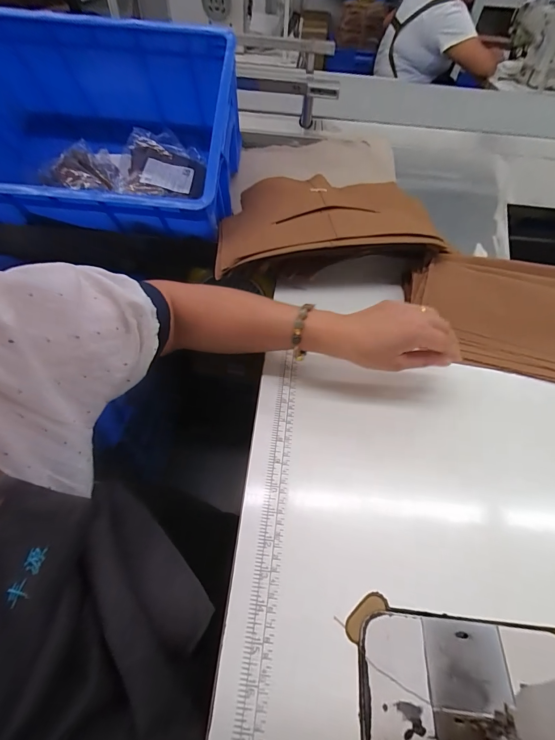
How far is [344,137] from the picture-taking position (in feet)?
2.531

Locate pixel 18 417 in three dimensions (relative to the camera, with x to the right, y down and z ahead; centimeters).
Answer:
(-18.9, 3.5, 24.6)

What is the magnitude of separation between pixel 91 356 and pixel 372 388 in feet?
1.043

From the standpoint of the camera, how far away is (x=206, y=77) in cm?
64.2

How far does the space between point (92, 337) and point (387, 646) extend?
1.173ft

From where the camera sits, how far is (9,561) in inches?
9.33

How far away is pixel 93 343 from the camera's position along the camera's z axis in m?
0.295

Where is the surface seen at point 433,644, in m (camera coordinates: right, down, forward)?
(0.129, 0.227, 0.278)

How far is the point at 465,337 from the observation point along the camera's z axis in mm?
465

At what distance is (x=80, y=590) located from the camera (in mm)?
370

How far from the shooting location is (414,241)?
494 mm

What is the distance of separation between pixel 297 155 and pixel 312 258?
1.278 ft

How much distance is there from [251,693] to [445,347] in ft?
1.177

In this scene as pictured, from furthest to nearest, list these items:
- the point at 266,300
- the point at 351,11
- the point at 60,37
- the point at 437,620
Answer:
the point at 351,11 > the point at 60,37 > the point at 266,300 > the point at 437,620

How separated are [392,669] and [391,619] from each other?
33 millimetres

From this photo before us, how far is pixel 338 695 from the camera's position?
25.6 cm

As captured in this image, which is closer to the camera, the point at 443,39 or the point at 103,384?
the point at 103,384

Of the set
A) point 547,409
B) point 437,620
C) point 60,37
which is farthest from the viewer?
point 60,37

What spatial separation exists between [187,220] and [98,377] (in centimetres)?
36.0

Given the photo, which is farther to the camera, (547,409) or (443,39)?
(443,39)

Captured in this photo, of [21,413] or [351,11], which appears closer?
[21,413]

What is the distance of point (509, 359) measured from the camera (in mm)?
456

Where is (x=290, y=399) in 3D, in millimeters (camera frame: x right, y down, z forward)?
(16, 36, 412)
